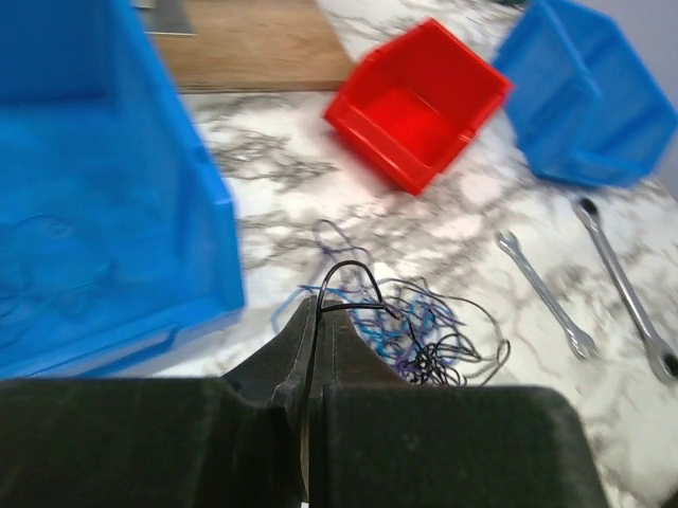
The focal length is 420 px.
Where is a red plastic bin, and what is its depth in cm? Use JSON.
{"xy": [417, 100], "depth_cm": 49.4}
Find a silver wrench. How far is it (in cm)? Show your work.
Location: (583, 344)
Edges: (503, 231), (591, 357)
Size in the image = √((591 − 503)² + (357 − 231)²) = 154 px
Real size ≈ 15.0 cm
Distance from the camera = focal length × real size ÷ size in the image = 420 × 15.0 ÷ 154 = 40.9 cm
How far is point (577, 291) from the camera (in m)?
0.441
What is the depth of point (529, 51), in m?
0.526
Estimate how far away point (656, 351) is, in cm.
42.8
